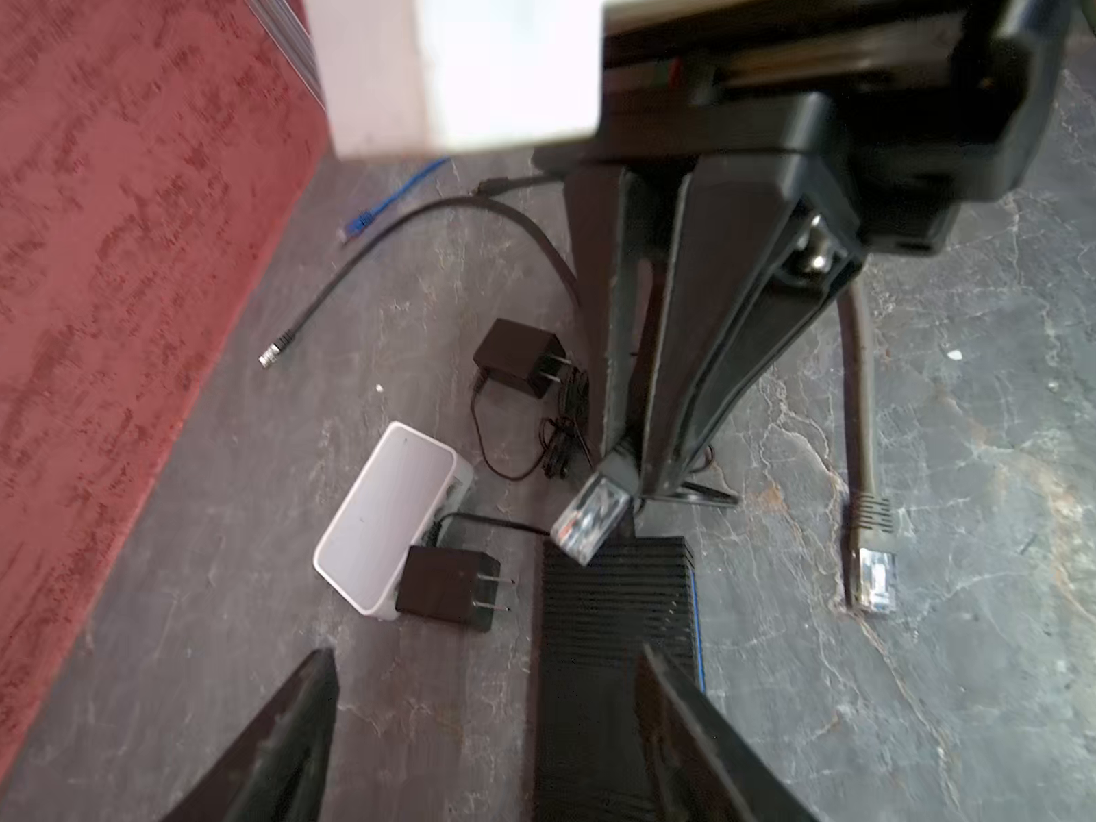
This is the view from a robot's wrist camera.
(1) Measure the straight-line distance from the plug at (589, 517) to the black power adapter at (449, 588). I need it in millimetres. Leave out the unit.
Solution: 142
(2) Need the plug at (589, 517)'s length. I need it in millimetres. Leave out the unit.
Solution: 31
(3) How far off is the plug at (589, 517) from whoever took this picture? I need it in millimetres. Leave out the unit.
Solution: 125
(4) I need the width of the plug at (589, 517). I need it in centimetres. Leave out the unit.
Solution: 1.3
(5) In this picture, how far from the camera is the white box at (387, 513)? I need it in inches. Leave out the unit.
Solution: 11.5
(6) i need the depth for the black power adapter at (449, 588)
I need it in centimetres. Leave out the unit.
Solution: 24.5
